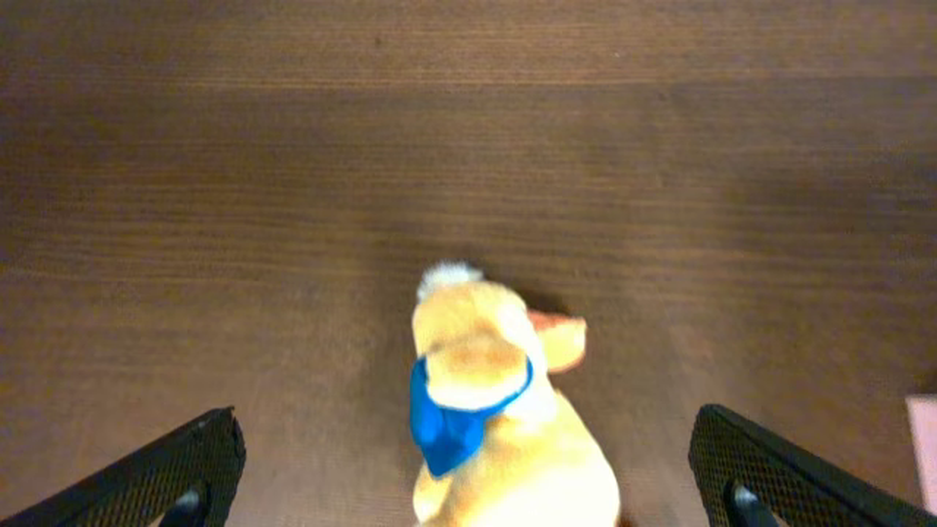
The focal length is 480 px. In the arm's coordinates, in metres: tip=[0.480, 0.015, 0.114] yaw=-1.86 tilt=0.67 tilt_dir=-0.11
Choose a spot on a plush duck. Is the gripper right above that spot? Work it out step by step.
Plush duck: at (516, 470)
Going straight down, the gripper lands at: (491, 409)
Offset right in the picture ≈ 0.007 m
Offset up in the picture ≈ -0.020 m
Picture right, in the arm's axes = (cos(yaw), sin(yaw)) = (cos(-1.86), sin(-1.86)) = (-0.285, -0.958)
Picture up, in the arm's axes = (-sin(yaw), cos(yaw)) = (0.958, -0.285)
Move = offset right × picture right + offset up × picture up = 0.007 × (-0.285, -0.958) + (-0.020) × (0.958, -0.285) = (-0.021, -0.001) m
New position = tip + move = (0.480, 0.015) + (-0.021, -0.001) = (0.459, 0.014) m
Length of the move = √((-0.021)² + (-0.001)²) = 0.021 m
Lined up (within 0.02 m)? 0.021 ≥ 0.02, so no
